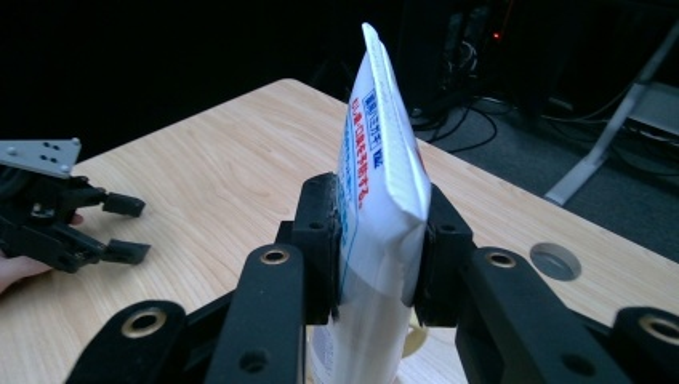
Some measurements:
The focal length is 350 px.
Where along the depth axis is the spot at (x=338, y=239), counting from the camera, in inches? 3.3 in
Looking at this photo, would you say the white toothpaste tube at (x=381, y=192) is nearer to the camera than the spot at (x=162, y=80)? yes
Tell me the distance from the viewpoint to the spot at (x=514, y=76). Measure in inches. 63.8 in
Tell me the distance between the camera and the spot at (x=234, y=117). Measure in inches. 22.9 in
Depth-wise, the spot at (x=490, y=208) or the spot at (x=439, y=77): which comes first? the spot at (x=490, y=208)
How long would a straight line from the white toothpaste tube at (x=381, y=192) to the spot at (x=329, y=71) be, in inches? 62.2 in
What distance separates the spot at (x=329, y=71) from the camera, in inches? 61.2 in
